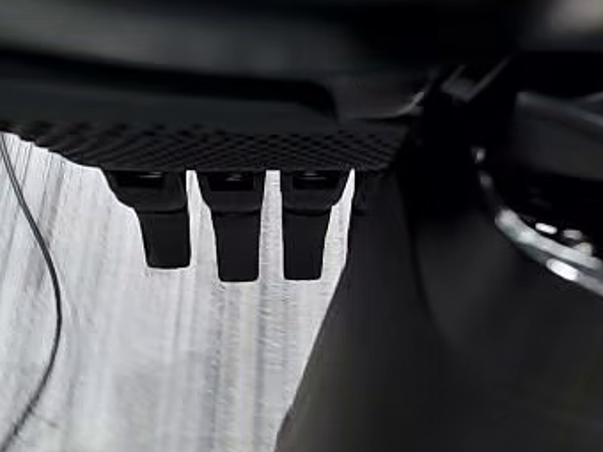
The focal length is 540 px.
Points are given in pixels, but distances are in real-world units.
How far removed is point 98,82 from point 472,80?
4.5 centimetres

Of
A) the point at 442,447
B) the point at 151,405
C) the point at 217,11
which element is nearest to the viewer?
the point at 217,11

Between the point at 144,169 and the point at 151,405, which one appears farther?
the point at 151,405

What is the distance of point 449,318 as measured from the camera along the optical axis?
7.1cm

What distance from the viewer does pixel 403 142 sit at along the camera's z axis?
0.08 meters

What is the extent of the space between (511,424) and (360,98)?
4.6cm

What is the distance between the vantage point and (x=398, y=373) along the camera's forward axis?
7.7 centimetres

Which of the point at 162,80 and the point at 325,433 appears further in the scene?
the point at 325,433

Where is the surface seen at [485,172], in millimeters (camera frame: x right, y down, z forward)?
(23, -7, 69)

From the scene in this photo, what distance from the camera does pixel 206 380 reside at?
2.085 feet

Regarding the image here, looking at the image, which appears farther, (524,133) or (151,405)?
(151,405)

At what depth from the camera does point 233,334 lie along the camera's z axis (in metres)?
0.66

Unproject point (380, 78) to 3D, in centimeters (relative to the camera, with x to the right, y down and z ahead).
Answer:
(0.9, -1.7, 6.3)

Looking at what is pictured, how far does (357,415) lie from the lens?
86 millimetres

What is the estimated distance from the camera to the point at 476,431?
0.236 ft

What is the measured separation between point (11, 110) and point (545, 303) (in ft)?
0.23

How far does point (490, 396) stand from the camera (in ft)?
0.23

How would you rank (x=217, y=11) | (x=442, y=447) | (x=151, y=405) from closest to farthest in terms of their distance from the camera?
1. (x=217, y=11)
2. (x=442, y=447)
3. (x=151, y=405)

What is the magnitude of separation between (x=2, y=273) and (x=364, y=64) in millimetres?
732

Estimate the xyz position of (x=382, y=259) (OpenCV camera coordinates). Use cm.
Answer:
(1.2, 0.5, 8.1)

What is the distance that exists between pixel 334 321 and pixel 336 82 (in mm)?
45

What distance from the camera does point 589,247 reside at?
67 mm

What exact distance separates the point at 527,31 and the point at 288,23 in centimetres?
2.6
